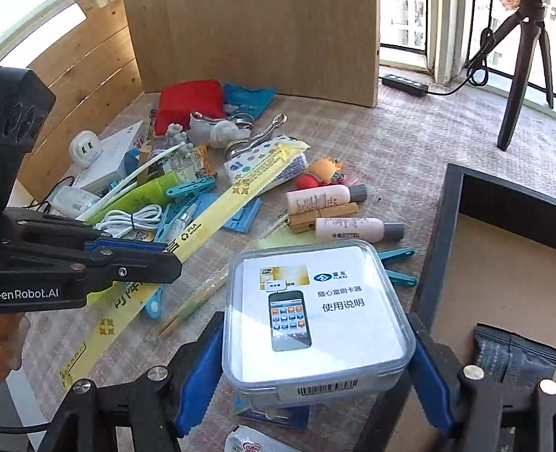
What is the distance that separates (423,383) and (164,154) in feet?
1.021

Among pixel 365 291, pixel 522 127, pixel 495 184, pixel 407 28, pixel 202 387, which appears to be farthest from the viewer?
pixel 407 28

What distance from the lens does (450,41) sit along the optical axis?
0.270 meters

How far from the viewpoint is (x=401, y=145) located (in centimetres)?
27.7

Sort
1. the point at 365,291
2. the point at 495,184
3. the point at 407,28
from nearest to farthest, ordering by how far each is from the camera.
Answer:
the point at 365,291 < the point at 495,184 < the point at 407,28

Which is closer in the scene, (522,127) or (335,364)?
(335,364)

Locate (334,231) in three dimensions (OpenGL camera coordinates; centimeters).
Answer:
(4.3, -0.4, -21.5)

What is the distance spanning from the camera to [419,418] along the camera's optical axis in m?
0.138

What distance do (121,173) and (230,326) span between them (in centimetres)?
32.9

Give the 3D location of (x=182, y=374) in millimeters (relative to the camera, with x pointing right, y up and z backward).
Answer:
(-31, -44, -75)

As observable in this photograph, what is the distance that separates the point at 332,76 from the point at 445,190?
227 millimetres

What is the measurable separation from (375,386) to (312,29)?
36.5 cm

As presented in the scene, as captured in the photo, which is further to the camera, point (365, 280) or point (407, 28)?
point (407, 28)

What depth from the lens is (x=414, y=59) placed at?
35.1 centimetres

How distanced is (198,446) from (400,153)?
1.067ft

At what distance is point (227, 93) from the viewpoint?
415 mm

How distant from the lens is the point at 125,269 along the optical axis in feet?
0.431

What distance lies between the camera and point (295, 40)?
31.4cm

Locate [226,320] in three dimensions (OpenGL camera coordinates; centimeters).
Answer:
(-2.0, -3.5, -10.2)

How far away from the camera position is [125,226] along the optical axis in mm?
280

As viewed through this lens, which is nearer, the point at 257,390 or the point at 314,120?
the point at 257,390

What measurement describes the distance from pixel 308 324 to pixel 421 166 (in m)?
0.226

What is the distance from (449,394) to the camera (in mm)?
58
